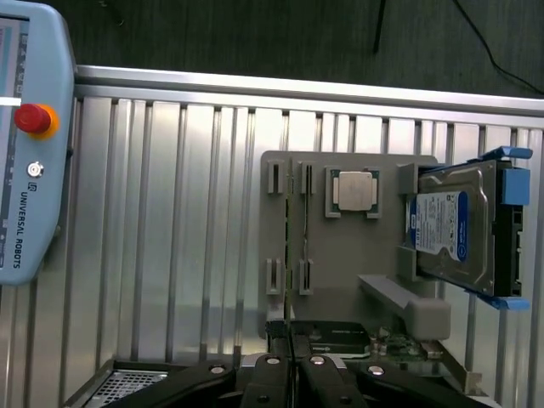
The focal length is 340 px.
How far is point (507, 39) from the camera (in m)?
1.314
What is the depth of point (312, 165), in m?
0.365
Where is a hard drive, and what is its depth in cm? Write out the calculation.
Position in the image: (463, 217)
Endpoints: (461, 286), (468, 163)
Size in the image = sqrt((468 - 461)**2 + (286 - 163)**2) = 123 px
True size ~ 10.3 cm
Distance = focal length * true size / size in the image = 340 * 10.3 / 123 = 28.5 cm
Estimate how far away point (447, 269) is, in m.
0.298
